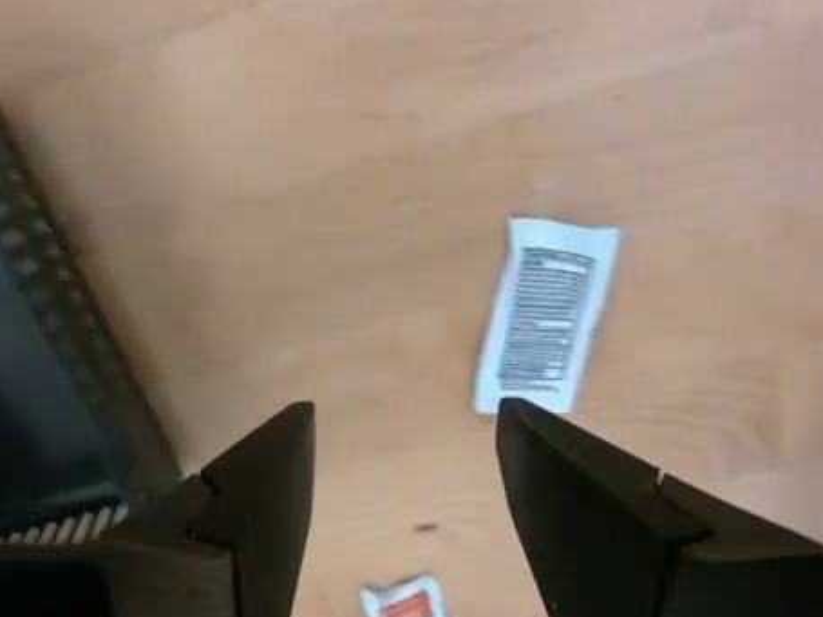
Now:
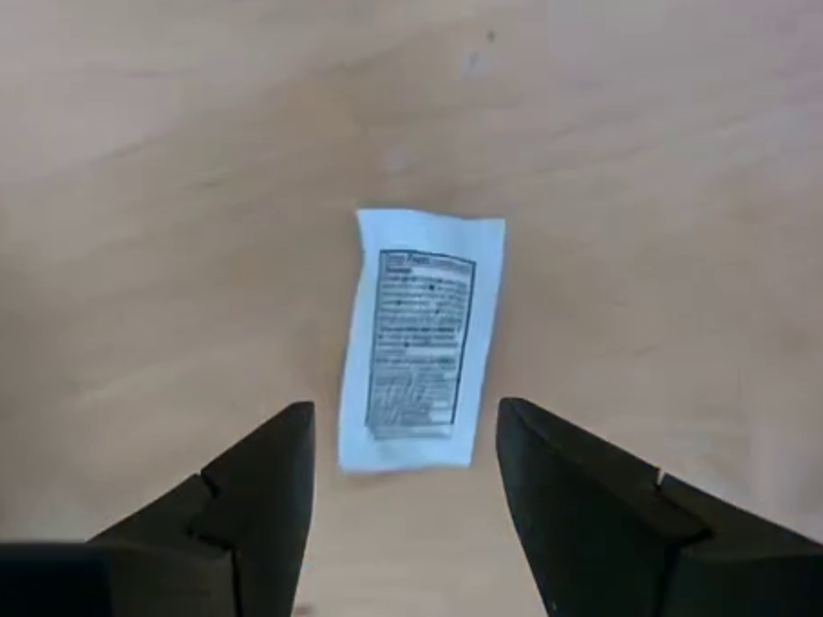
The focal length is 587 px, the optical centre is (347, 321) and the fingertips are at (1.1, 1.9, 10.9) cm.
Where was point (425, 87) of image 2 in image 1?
[571, 132]
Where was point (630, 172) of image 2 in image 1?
[713, 198]
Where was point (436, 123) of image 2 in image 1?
[577, 157]
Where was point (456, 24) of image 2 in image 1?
[598, 88]
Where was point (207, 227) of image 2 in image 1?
[396, 227]
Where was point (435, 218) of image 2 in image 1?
[567, 226]
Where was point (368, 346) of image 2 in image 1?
[507, 318]
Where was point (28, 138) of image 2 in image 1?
[273, 159]
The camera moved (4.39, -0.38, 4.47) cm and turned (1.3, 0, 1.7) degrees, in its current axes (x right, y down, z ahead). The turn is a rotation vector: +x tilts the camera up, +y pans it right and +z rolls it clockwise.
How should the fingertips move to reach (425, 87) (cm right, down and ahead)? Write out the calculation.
Match in image 1: (571, 132)
Lens distortion: small
With the camera's turn undone = (571, 132) rotated by (-1.3, 0, -1.7) degrees = (564, 140)
Parallax in x = 564 - 425 = 139 px
Pixels from centre = 564 - 347 = 217 px
Depth = (focal length * move right - pixels from centre * move ahead) / parallax = (587 * 4.39 - 217 * 4.47) / 139 = (2576.93 - 969.99) / 139 = 1606.94 / 139 = 11.6 cm
Right of the camera = (x - centre x) * depth / focal length = (425 - 347) * 11.6 / 587 = 1.5 cm
Down from the camera = (y - centre y) * depth / focal length = (87 - 321) * 11.6 / 587 = -4.6 cm
From the fingertips = (right, down, depth) - fingertips = (1.5, -4.6, 11.6) - (1.1, 1.9, 10.9) = (0.4, -6.5, 0.7) cm
Would the fingertips close on that exact spot? no
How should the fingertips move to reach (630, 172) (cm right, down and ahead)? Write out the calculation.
Match in image 1: (713, 198)
Lens distortion: small
With the camera's turn undone = (713, 198) rotated by (-1.3, 0, -1.7) degrees = (708, 201)
Parallax in x = 708 - 630 = 78 px
Pixels from centre = 708 - 347 = 361 px
Depth = (focal length * move right - pixels from centre * move ahead) / parallax = (587 * 4.39 - 361 * 4.47) / 78 = (2576.93 - 1613.67) / 78 = 963.26 / 78 = 12.3 cm
Right of the camera = (x - centre x) * depth / focal length = (630 - 347) * 12.3 / 587 = 5.9 cm
Down from the camera = (y - centre y) * depth / focal length = (172 - 321) * 12.3 / 587 = -3.1 cm
From the fingertips = (right, down, depth) - fingertips = (5.9, -3.1, 12.3) - (1.1, 1.9, 10.9) = (4.8, -5.0, 1.4) cm
Would the fingertips close on that exact spot? no
